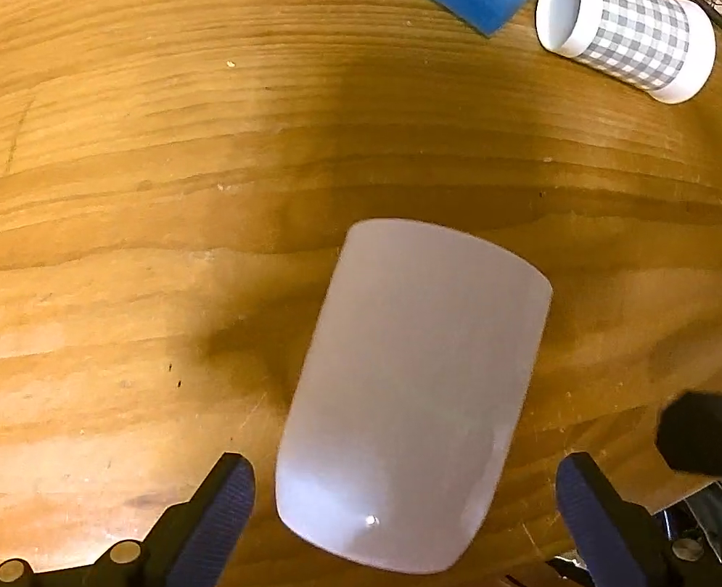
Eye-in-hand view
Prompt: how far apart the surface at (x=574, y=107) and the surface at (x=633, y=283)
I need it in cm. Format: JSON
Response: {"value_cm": 9.8}

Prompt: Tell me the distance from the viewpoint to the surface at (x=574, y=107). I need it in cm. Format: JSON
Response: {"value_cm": 20.4}

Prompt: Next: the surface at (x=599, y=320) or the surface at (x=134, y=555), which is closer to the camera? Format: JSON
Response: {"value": "surface at (x=134, y=555)"}

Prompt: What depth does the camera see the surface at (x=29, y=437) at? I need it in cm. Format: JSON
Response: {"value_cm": 12.8}

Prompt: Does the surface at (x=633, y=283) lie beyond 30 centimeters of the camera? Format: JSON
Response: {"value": false}

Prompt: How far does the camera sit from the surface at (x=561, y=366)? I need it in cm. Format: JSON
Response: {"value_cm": 17.5}

